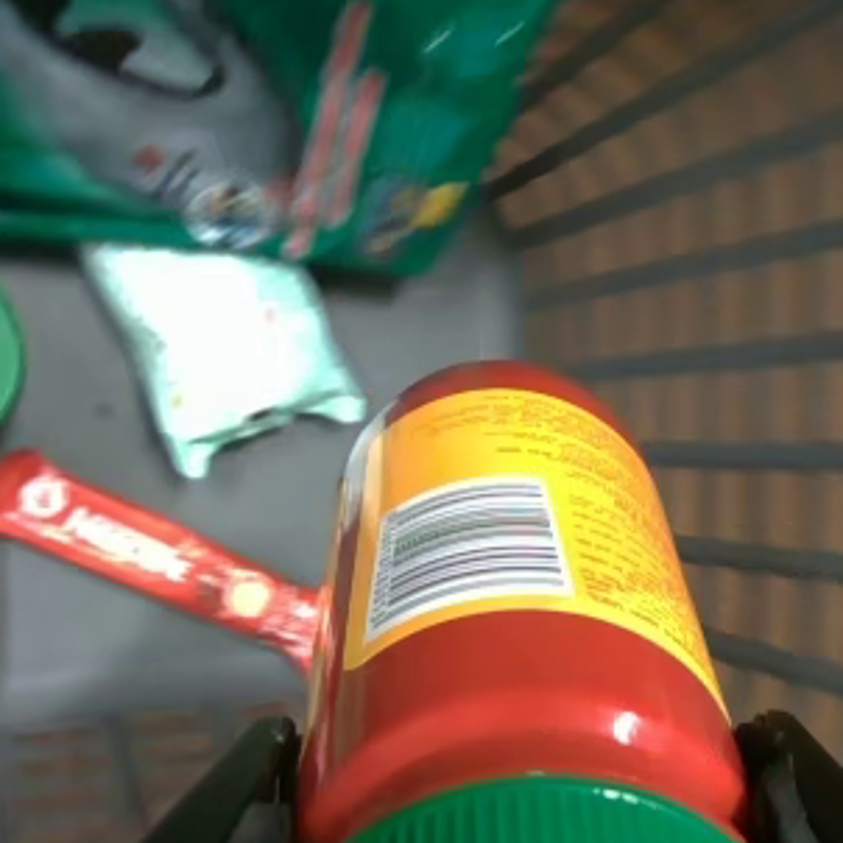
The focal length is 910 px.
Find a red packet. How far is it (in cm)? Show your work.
Position in the image: (32, 503)
Edges: (135, 587), (164, 521)
Size in pixels = sqrt((164 - 135)^2 + (587 - 521)^2) = 72 px
Actual size ≈ 2.7 cm
Distance = focal length * actual size / size in pixels = 910 * 2.7 / 72 = 34.1 cm
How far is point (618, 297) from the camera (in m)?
0.364
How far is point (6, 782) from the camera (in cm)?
28.5
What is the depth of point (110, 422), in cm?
34.4
